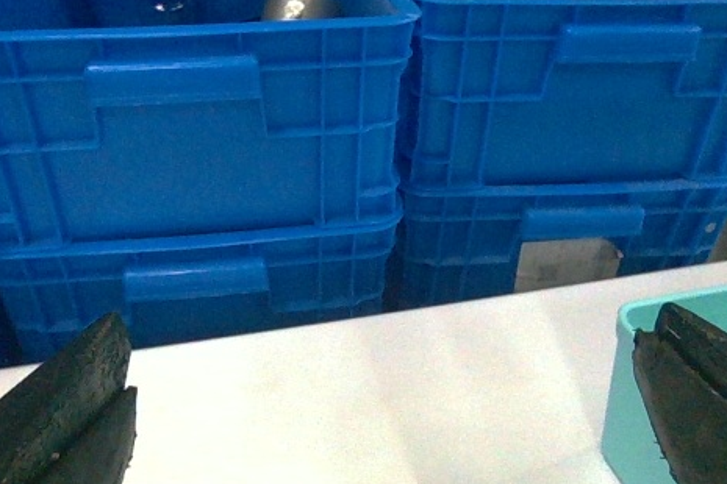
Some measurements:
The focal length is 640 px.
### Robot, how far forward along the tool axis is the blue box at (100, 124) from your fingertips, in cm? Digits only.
28.7

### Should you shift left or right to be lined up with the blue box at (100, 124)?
left

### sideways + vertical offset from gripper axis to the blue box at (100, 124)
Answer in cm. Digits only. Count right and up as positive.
(-15.5, -10.4)

